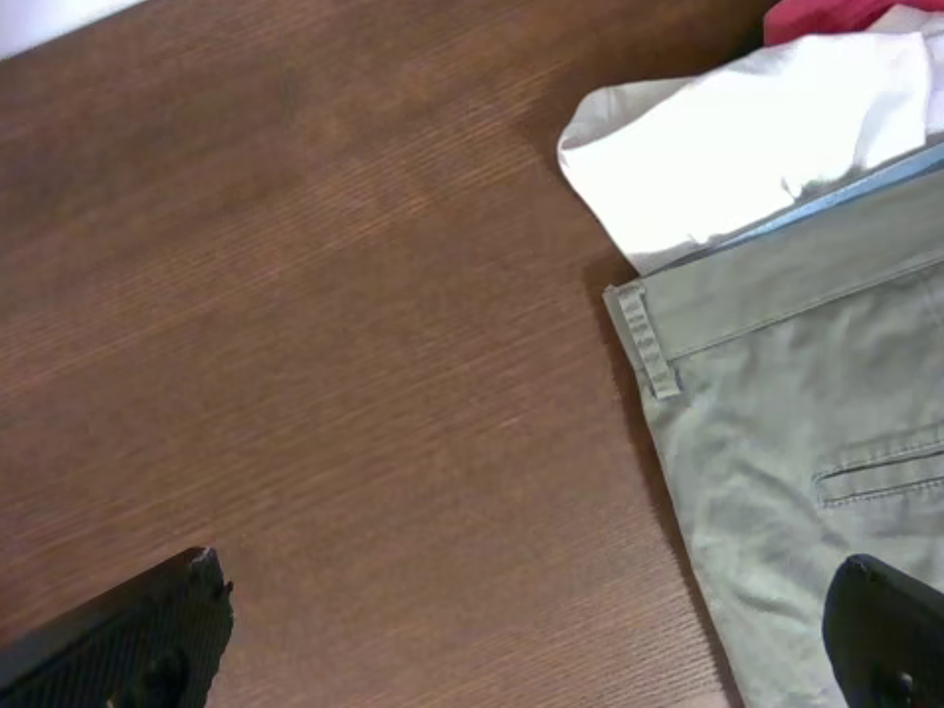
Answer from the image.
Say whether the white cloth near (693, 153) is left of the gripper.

nope

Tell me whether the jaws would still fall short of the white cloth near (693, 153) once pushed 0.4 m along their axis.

nope

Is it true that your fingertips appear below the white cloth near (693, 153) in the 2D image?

yep

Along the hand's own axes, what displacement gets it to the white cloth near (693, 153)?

right: 0.068 m, up: 0.035 m, forward: 0.207 m

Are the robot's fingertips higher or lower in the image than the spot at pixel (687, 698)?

higher

